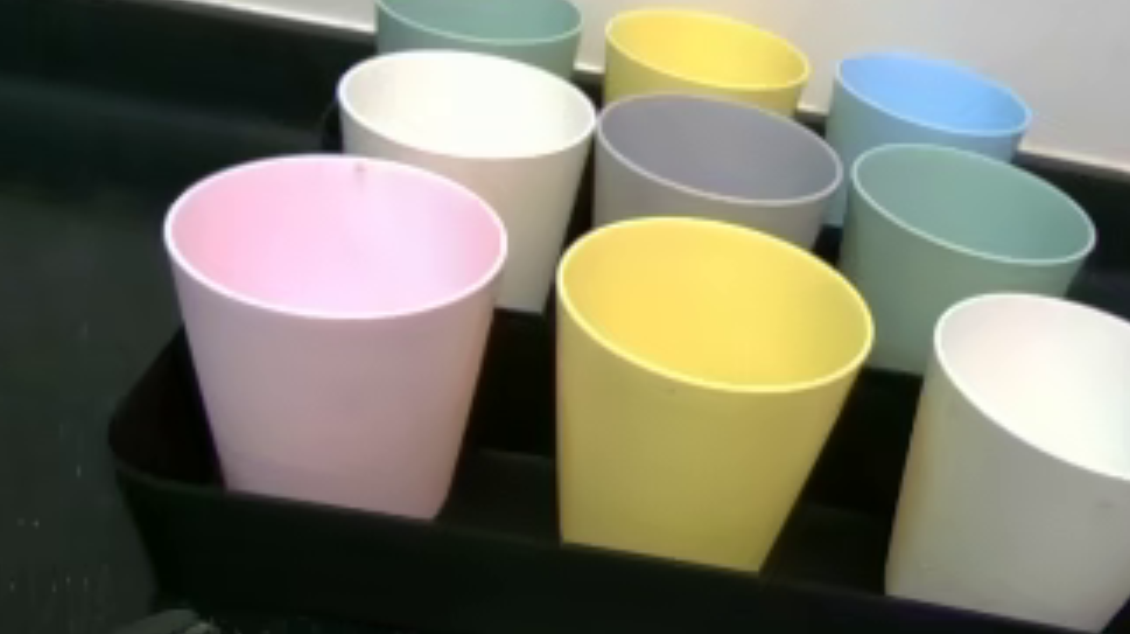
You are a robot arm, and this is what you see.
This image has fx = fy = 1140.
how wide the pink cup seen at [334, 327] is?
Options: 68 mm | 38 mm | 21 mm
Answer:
68 mm
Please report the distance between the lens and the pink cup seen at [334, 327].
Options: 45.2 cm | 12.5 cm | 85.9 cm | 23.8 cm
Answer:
23.8 cm
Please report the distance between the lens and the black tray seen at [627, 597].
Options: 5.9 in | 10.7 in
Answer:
10.7 in
